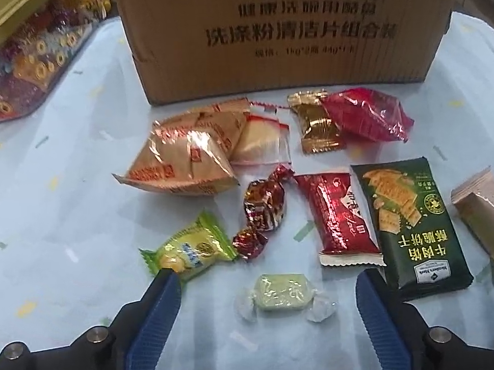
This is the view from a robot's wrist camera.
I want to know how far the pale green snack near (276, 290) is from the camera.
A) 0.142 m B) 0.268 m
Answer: A)
